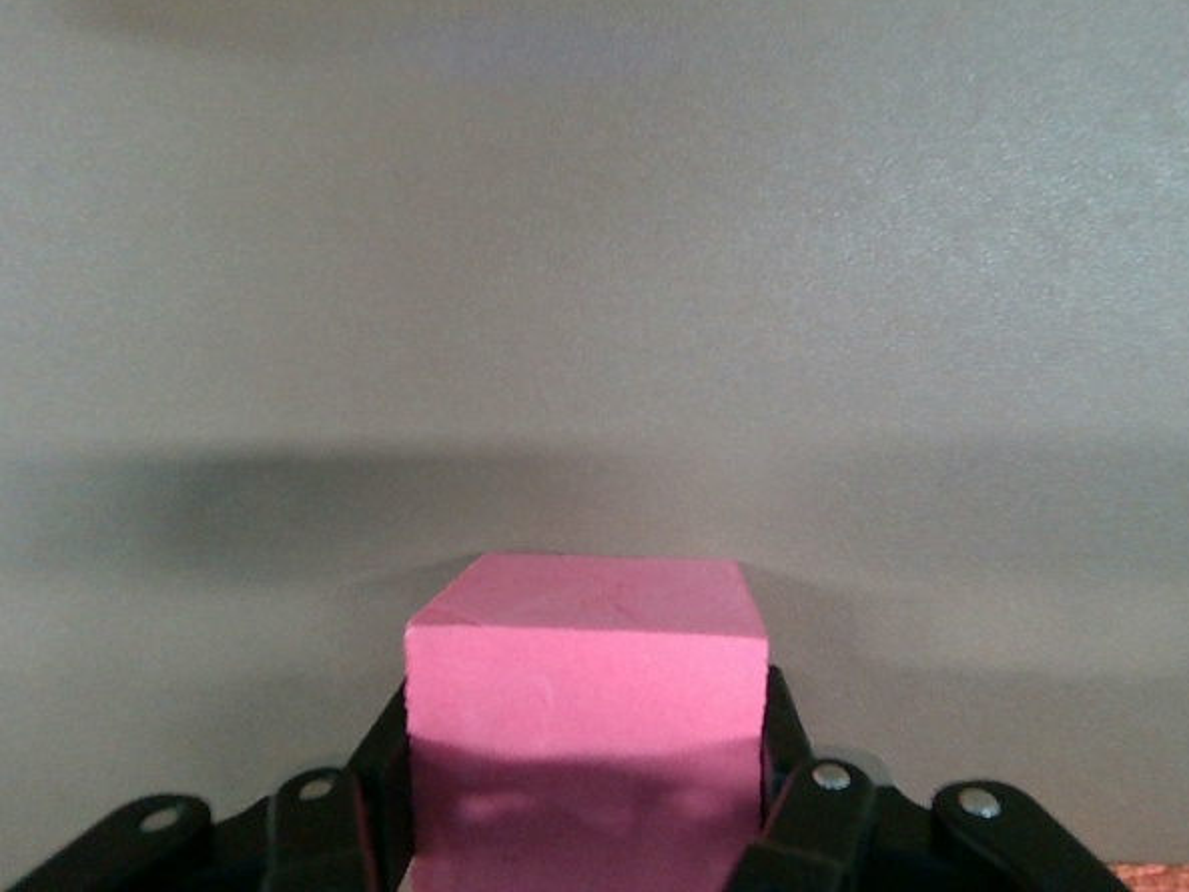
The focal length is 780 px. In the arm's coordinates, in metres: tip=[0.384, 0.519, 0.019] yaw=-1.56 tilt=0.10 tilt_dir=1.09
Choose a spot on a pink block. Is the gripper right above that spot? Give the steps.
Pink block: at (586, 692)
Spot straight below the gripper: (595, 696)
Gap right in the picture ≈ 0.005 m
Gap up in the picture ≈ 0.017 m
Picture right, in the arm's axes = (cos(yaw), sin(yaw)) = (cos(-1.56), sin(-1.56)) = (0.011, -1.000)
Picture up, in the arm's axes = (-sin(yaw), cos(yaw)) = (1.000, 0.011)
Move = gap right * picture right + gap up * picture up = 0.005 * (0.011, -1.000) + 0.017 * (1.000, 0.011) = (0.017, -0.005) m
Goal = tip + move = (0.384, 0.519) + (0.017, -0.005) = (0.401, 0.514) m
Distance to move = sqrt(0.017^2 + (-0.005)^2) = 0.018 m
Lined up (within 0.02 m)? 0.018 < 0.02, so yes
